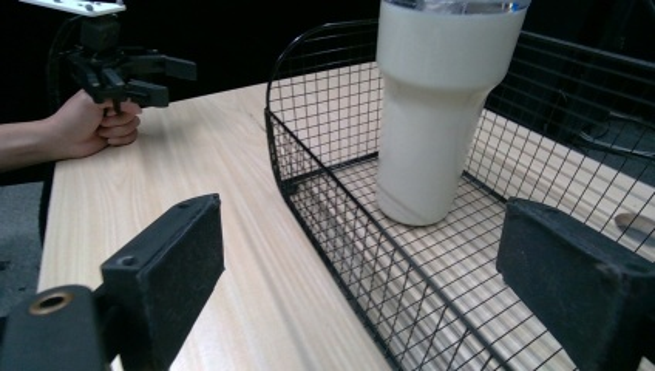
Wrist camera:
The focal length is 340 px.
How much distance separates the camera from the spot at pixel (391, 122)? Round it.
27cm
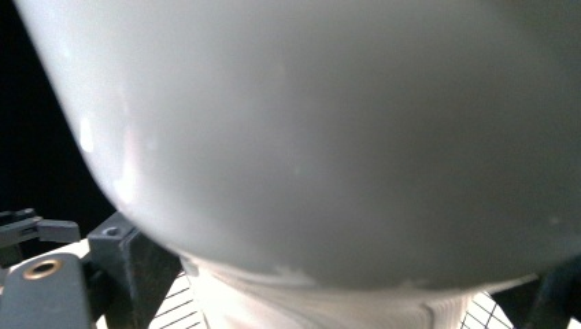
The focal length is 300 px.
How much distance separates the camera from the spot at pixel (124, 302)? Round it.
6cm
